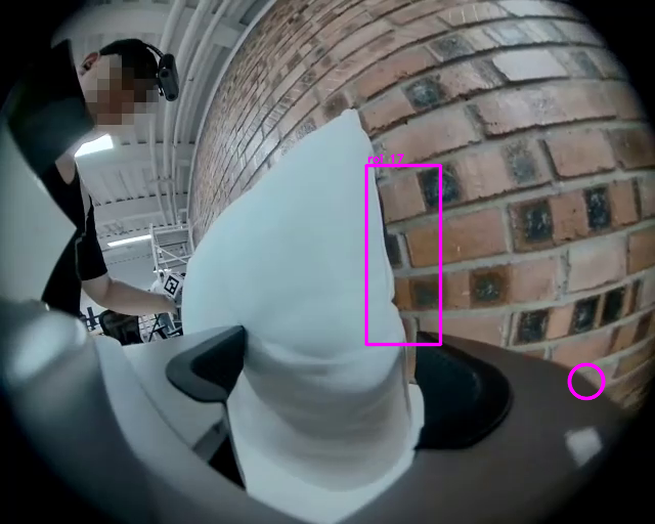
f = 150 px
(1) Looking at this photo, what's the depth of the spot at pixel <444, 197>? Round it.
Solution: 14 cm
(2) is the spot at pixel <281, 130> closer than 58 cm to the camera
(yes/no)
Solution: Yes
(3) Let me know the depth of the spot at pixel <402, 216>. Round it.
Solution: 17 cm
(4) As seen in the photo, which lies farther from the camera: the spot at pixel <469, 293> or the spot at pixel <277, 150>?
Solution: The spot at pixel <277, 150>
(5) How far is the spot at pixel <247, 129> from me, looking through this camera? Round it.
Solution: 37 cm
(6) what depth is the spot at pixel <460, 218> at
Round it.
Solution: 13 cm
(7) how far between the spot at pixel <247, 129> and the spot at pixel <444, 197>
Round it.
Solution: 56 cm
